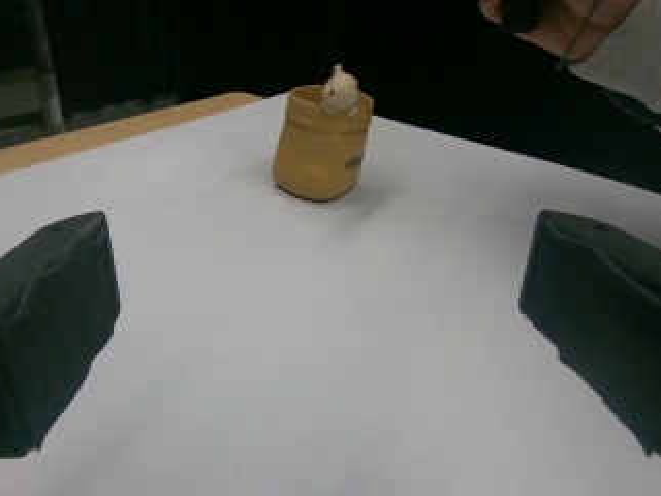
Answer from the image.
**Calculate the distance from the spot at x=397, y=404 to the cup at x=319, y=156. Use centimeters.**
20.8

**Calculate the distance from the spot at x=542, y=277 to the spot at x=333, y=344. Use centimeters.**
16.1

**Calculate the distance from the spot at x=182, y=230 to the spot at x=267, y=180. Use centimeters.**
11.2

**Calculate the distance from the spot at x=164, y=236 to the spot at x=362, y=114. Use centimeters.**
18.0

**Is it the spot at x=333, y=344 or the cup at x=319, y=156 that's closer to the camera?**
spot at x=333, y=344

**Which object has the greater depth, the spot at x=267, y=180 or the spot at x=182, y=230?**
spot at x=267, y=180

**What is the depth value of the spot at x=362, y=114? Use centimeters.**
35.9

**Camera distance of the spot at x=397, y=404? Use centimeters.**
21.5

